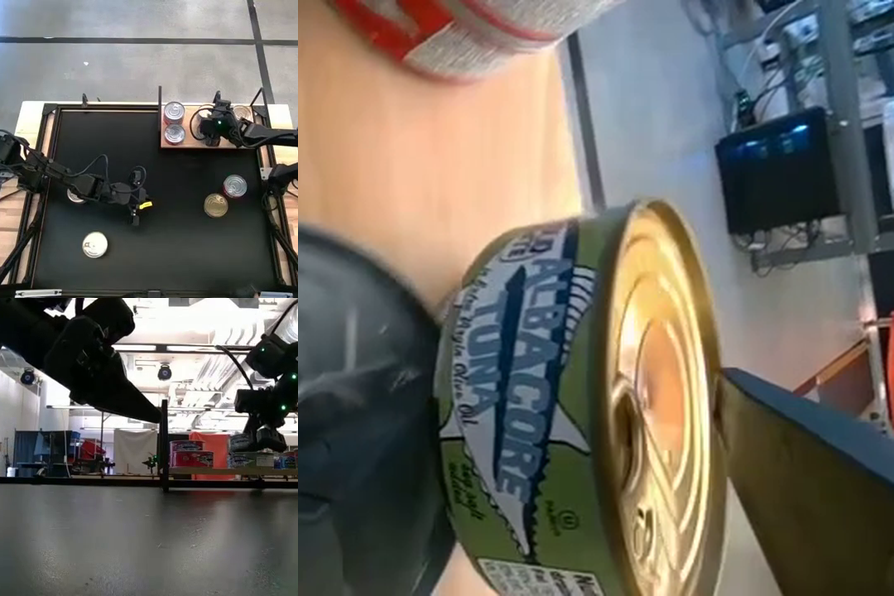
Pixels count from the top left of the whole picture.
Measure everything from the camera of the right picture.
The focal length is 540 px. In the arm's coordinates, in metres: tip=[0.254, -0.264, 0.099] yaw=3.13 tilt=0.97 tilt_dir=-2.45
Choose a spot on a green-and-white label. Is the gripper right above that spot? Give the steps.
Green-and-white label: pixel (581, 421)
Going straight down, the gripper lands at: (419, 393)
Error right in the picture ≈ -0.026 m, ignoring height (the point only appears right of the landing spot because of the viewpoint)
Error up in the picture ≈ -0.005 m
Picture right, in the arm's axes = (cos(yaw), sin(yaw)) = (cos(3.13), sin(3.13)) = (-1.000, 0.012)
Picture up, in the arm's axes = (-sin(yaw), cos(yaw)) = (-0.012, -1.000)
Move = error right × picture right + error up × picture up = -0.026 × (-1.000, 0.012) + (-0.005) × (-0.012, -1.000) = (0.026, 0.005) m
Goal = tip + move = (0.254, -0.264) + (0.026, 0.005) = (0.280, -0.259) m
Length of the move = √(0.026² + 0.005²) = 0.026 m
Lined up (within 0.02 m)? 0.026 ≥ 0.02, so no
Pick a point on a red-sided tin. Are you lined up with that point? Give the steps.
Red-sided tin: pixel (454, 34)
Going straight down, the gripper lands at: (419, 393)
Error right in the picture ≈ -0.012 m, ignoring height (the point only appears right of the landing spot because of the viewpoint)
Error up in the picture ≈ 0.093 m
Picture right, in the arm's axes = (cos(yaw), sin(yaw)) = (cos(3.13), sin(3.13)) = (-1.000, 0.012)
Picture up, in the arm's axes = (-sin(yaw), cos(yaw)) = (-0.012, -1.000)
Move = error right × picture right + error up × picture up = -0.012 × (-1.000, 0.012) + 0.093 × (-0.012, -1.000) = (0.011, -0.093) m
Goal = tip + move = (0.254, -0.264) + (0.011, -0.093) = (0.265, -0.357) m
Length of the move = √(0.011² + (-0.093)²) = 0.094 m
Lined up (within 0.02 m)? 0.094 ≥ 0.02, so no
